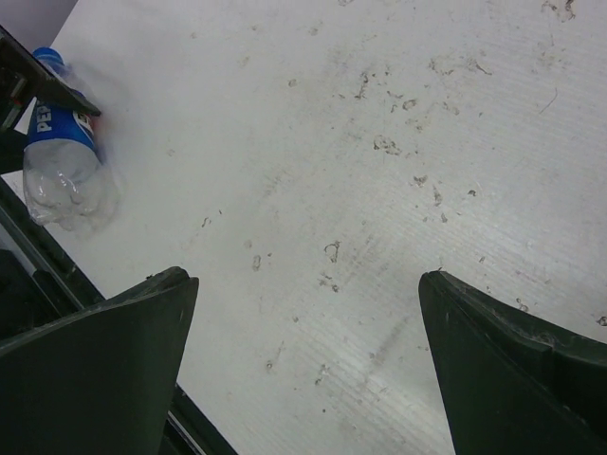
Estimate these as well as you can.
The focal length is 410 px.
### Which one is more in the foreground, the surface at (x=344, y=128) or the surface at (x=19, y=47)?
The surface at (x=344, y=128) is closer to the camera.

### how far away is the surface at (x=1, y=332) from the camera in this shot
Somewhere near 346 mm.

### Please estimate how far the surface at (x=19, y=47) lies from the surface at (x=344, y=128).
283 mm or so.

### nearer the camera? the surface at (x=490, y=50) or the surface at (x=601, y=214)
Going with the surface at (x=601, y=214).

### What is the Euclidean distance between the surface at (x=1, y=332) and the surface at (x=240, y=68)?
It's about 299 mm.

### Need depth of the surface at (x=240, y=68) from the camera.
About 356 mm.

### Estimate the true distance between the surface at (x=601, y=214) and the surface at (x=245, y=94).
Roughly 268 mm.

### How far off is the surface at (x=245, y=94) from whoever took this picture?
The surface at (x=245, y=94) sits about 346 mm away.

